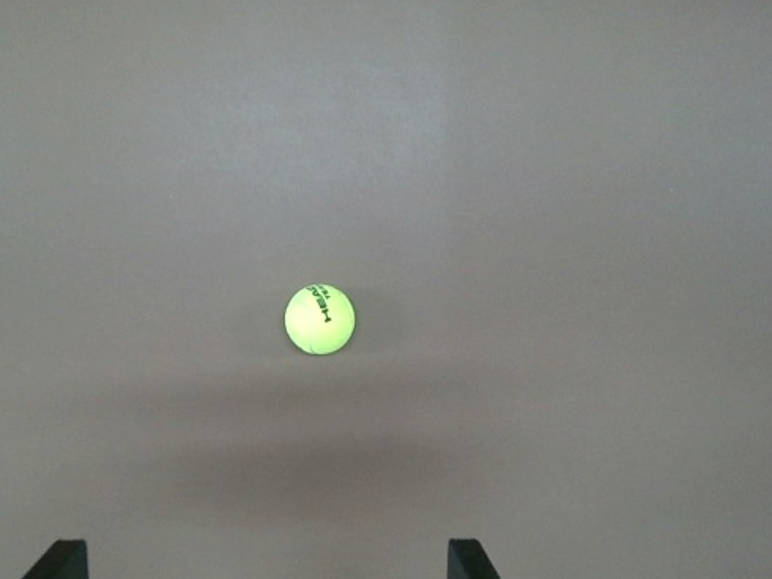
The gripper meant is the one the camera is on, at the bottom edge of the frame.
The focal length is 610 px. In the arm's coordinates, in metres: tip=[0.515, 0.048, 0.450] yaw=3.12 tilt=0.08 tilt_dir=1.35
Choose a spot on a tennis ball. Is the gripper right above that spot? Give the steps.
Tennis ball: pixel (320, 310)
Spot straight below the gripper: (305, 315)
Gap right in the picture ~ 0.014 m
Gap up in the picture ~ 0.004 m
Picture right, in the arm's axes = (cos(yaw), sin(yaw)) = (cos(3.12), sin(3.12)) = (-1.000, 0.022)
Picture up, in the arm's axes = (-sin(yaw), cos(yaw)) = (-0.022, -1.000)
Move = gap right * picture right + gap up * picture up = 0.014 * (-1.000, 0.022) + 0.004 * (-0.022, -1.000) = (-0.014, -0.004) m
Target = tip + move = (0.515, 0.048) + (-0.014, -0.004) = (0.501, 0.044) m
Length of the move = sqrt((-0.014)**2 + (-0.004)**2) = 0.015 m
Lined up (within 0.02 m)? 0.015 < 0.02, so yes
